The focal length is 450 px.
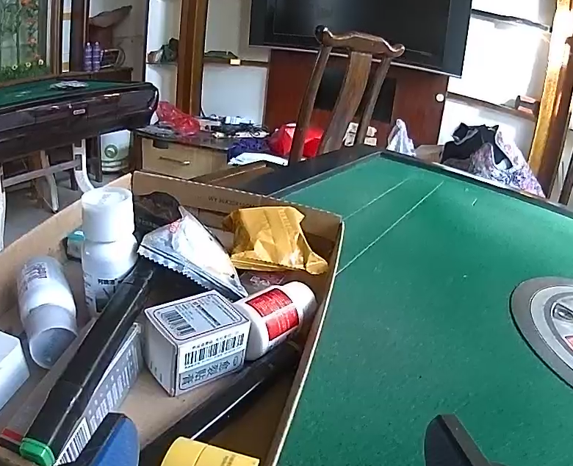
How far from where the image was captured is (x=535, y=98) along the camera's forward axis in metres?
1.989

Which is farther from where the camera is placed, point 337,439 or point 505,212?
point 505,212

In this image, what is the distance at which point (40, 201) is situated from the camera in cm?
242.4

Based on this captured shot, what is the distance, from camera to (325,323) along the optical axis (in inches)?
12.14

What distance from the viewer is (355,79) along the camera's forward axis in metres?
1.192

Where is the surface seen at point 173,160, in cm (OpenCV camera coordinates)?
(-68.6, -45.2, 269.1)

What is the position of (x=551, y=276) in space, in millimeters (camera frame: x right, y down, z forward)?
(282, 38, 423)

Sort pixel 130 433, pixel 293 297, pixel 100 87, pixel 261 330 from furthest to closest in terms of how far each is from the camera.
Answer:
1. pixel 100 87
2. pixel 293 297
3. pixel 261 330
4. pixel 130 433

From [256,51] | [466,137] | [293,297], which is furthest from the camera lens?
[256,51]

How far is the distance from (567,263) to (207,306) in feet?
1.459

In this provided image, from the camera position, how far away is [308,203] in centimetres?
53.6

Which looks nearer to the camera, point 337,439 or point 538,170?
point 337,439

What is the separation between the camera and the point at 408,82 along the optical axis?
7.500 feet

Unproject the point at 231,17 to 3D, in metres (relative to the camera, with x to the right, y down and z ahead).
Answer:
(-0.346, -1.400, 2.676)

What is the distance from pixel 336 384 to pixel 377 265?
0.555 feet

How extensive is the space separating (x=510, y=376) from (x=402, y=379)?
0.083 metres

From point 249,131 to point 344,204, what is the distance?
2.286m

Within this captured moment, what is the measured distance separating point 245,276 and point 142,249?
0.285 feet

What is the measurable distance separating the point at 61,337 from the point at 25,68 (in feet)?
10.612

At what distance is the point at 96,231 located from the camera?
228mm

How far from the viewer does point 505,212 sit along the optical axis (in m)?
0.613

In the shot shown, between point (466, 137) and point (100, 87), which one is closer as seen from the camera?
point (100, 87)

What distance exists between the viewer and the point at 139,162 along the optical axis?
9.435 feet
